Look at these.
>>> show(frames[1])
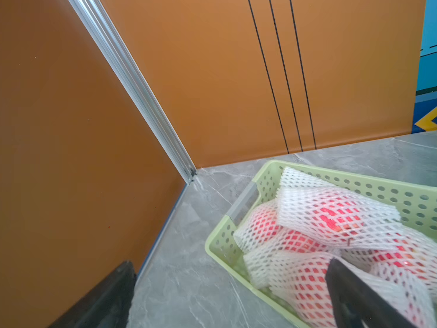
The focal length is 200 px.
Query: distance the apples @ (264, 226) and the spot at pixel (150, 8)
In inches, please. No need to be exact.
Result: 19 in
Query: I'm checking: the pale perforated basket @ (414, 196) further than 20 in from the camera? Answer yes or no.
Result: no
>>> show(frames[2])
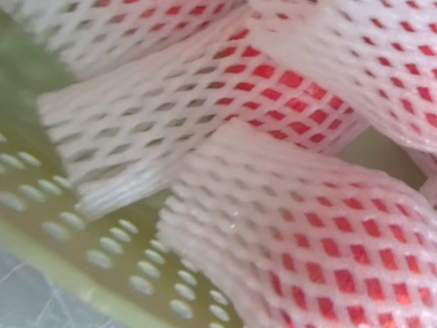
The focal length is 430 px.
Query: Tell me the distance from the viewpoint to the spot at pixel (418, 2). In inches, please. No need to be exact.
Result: 4 in
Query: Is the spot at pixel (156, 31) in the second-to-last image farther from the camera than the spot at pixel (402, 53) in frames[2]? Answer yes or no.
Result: yes
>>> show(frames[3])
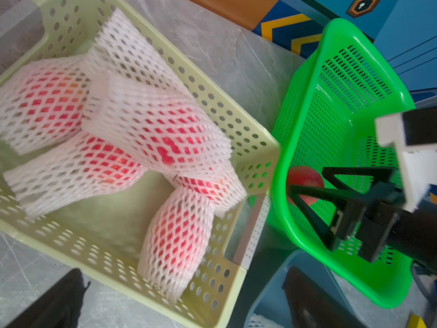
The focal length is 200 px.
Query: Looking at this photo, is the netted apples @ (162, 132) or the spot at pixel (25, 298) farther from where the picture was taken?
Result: the spot at pixel (25, 298)
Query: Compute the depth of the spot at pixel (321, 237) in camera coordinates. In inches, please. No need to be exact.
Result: 11 in
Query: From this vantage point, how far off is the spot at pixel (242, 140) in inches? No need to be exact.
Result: 11 in
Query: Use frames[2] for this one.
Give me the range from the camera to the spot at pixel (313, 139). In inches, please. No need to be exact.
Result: 7 in
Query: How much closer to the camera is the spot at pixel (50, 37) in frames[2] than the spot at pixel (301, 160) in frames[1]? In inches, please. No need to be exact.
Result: 12 in
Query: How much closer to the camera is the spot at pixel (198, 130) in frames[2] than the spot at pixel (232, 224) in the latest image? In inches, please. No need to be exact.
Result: 4 in
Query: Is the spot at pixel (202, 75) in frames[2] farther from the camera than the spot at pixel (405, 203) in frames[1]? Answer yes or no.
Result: no
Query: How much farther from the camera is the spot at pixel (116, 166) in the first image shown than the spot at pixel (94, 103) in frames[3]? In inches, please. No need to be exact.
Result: 14 in
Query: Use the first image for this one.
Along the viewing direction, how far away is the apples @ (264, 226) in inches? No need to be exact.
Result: 13 in
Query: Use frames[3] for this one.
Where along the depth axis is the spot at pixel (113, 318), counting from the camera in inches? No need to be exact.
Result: 8 in
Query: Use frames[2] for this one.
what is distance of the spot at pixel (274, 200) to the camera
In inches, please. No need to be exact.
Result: 6 in
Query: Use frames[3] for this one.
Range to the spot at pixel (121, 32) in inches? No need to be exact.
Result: 7 in
